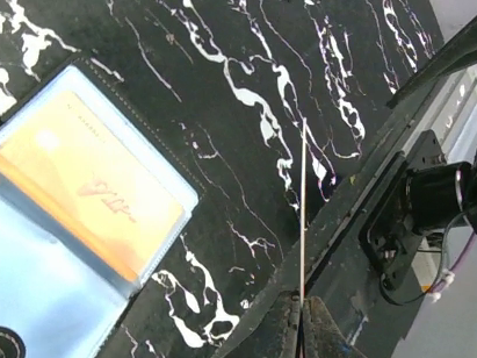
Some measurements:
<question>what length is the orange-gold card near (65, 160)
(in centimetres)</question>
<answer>8.7 cm</answer>
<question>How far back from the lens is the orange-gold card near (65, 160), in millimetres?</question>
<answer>237 mm</answer>
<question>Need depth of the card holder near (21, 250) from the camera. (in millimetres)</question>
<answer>219 mm</answer>
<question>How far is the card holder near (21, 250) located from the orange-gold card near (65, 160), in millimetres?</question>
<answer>47 mm</answer>
